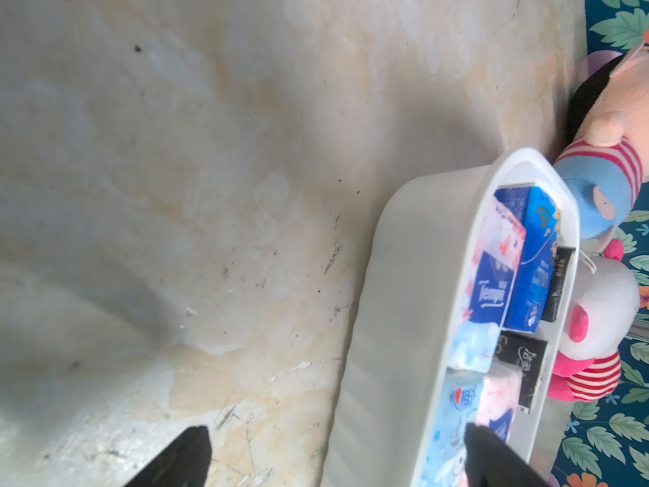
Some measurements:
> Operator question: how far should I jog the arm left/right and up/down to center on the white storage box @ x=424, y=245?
3.5 centimetres to the right / 3.7 centimetres up
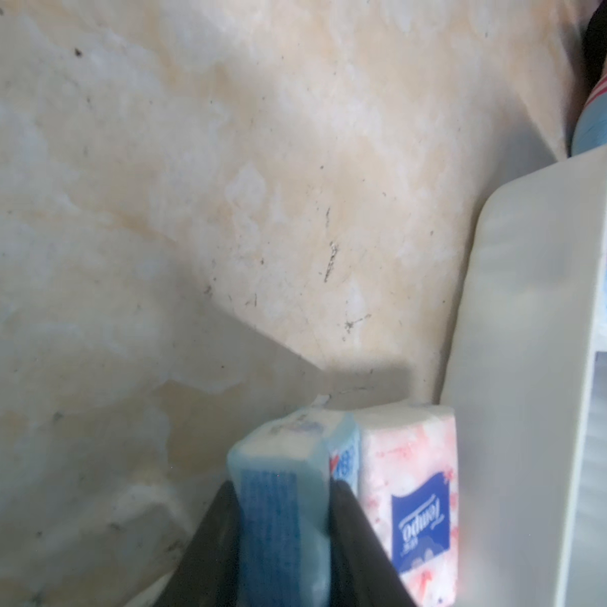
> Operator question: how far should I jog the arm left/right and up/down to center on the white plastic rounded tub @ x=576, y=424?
9.8 centimetres to the right / 0.2 centimetres up
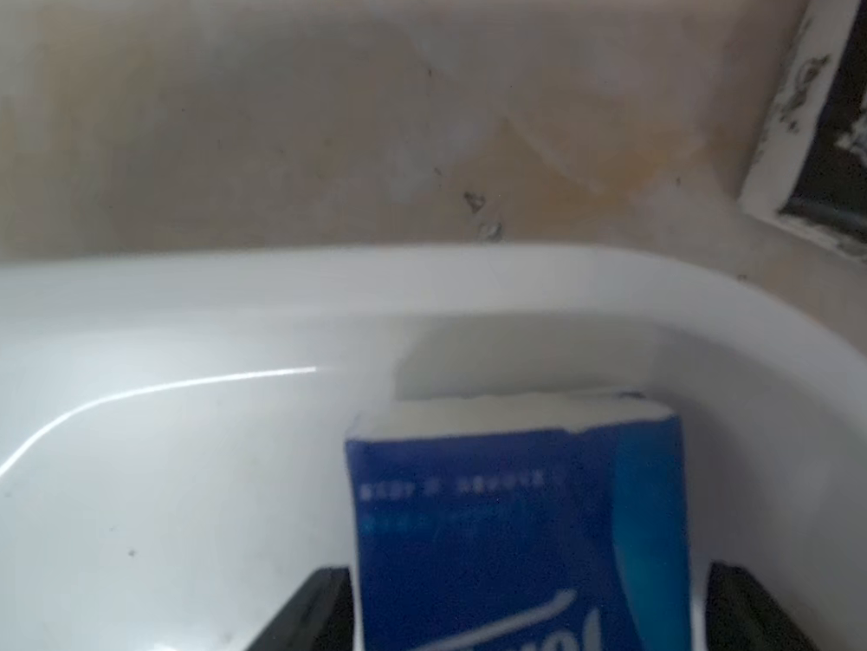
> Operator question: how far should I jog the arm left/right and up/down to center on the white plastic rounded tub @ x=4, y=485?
9.1 centimetres to the left / 0.9 centimetres up
